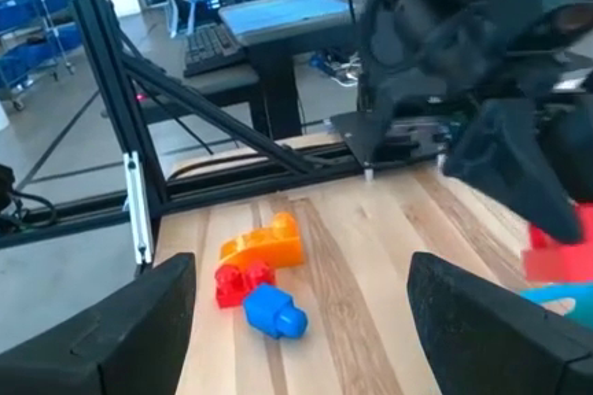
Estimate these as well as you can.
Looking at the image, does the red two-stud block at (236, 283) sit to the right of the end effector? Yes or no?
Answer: No
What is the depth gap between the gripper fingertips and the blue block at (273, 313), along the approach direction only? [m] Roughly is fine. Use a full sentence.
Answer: The forward distance from the fingertips along the gripper's axis to the blue block at (273, 313) is 0.25 metres.
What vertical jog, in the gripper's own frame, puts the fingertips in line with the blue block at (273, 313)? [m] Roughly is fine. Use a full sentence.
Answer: The gripper's vertical error to the blue block at (273, 313), expressed in its own frame, is 0.19 metres down.
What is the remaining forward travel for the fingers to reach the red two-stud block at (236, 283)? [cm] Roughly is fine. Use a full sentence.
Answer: The remaining forward travel before the fingers are even with the red two-stud block at (236, 283) is 30 centimetres.
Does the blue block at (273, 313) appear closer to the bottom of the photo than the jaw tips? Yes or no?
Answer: Yes.
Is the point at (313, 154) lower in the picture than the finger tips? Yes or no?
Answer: No.
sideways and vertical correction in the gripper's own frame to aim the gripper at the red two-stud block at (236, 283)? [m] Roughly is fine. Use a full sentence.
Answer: To center the red two-stud block at (236, 283) on the tool axis, the gripper moves 0.04 metres left and 0.19 metres down.
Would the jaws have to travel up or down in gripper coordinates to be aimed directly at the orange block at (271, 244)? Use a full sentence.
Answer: To aim directly at the orange block at (271, 244), the end effector must shift, in its own frame, down.
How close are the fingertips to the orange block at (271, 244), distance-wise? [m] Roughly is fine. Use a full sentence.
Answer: From the fingertips, the distance to the orange block at (271, 244) comes to 0.38 metres.
